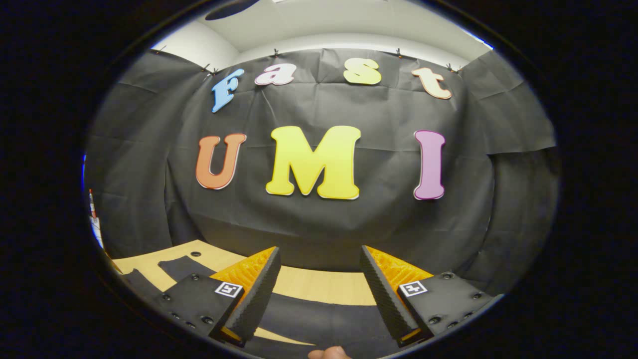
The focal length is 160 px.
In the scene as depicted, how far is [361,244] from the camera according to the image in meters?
0.549

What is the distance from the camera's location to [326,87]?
0.624 meters

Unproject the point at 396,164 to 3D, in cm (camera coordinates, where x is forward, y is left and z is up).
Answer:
(53.9, -28.3, 8.2)

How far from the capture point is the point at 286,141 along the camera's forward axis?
59.4 centimetres

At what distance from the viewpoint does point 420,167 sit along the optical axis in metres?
0.522

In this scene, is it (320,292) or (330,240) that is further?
(330,240)

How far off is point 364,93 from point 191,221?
3.766ft

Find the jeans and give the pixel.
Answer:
(319, 316)

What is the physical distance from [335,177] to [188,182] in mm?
744

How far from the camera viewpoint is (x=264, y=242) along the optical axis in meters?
0.595

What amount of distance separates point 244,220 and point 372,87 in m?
0.910

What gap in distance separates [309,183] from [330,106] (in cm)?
38.5

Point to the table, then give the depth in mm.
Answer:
(319, 284), 468 mm

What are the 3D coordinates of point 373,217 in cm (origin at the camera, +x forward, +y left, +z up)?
(53.6, -19.3, -13.7)

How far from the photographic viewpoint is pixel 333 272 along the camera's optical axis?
0.558m

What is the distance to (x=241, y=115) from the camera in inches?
25.17

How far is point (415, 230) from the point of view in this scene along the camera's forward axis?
540 mm

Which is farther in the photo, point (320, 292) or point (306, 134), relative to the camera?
point (306, 134)

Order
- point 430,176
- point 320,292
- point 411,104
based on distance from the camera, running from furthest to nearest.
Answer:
point 411,104 > point 430,176 > point 320,292
